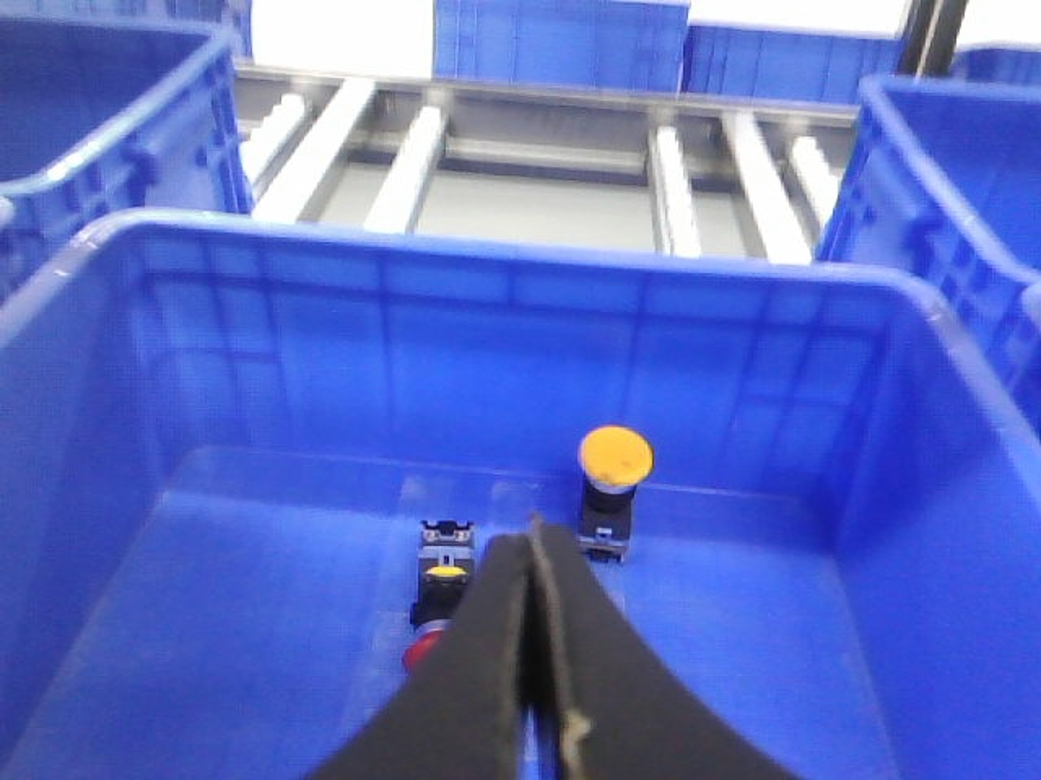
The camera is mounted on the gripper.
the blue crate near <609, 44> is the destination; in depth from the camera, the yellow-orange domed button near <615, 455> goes farther
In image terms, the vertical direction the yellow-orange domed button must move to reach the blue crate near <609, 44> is up.
